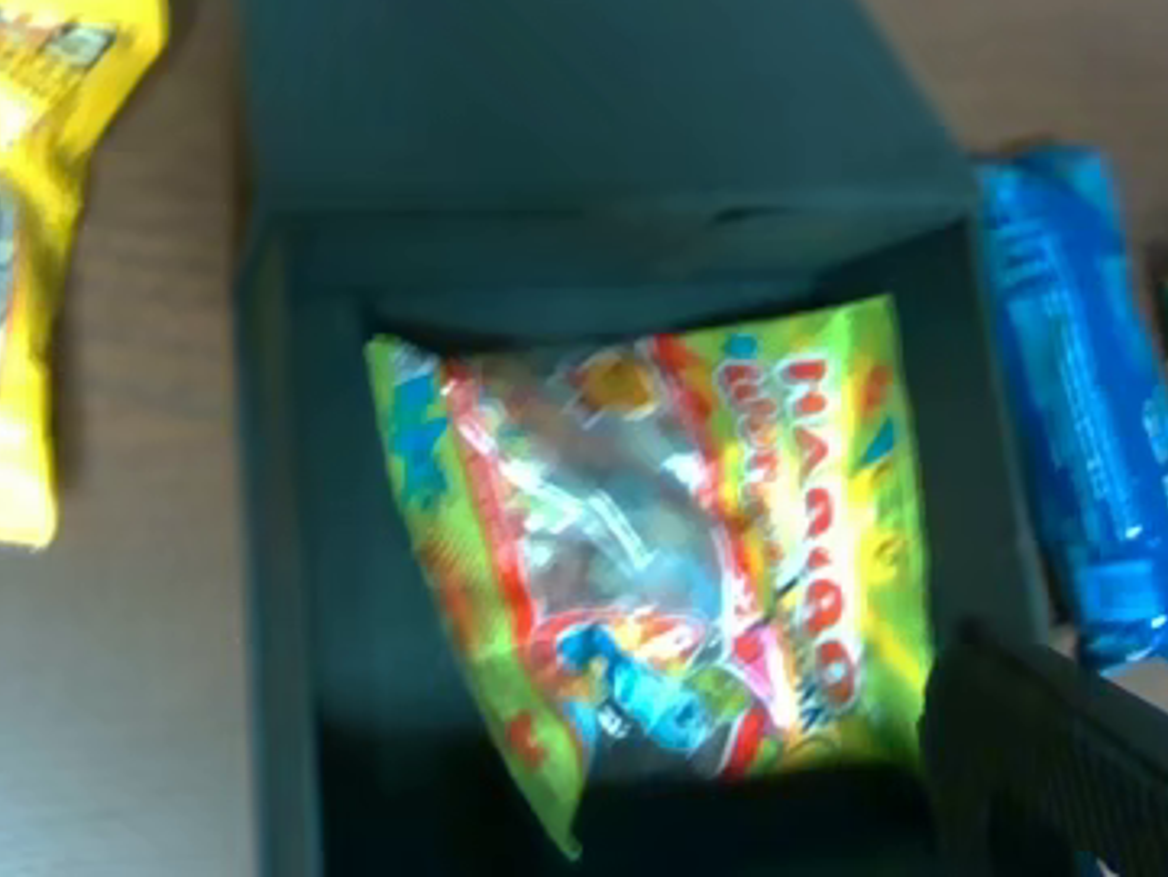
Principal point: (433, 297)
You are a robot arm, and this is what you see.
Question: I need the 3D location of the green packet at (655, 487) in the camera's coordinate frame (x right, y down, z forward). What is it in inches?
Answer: 2.5, 2.2, 11.9

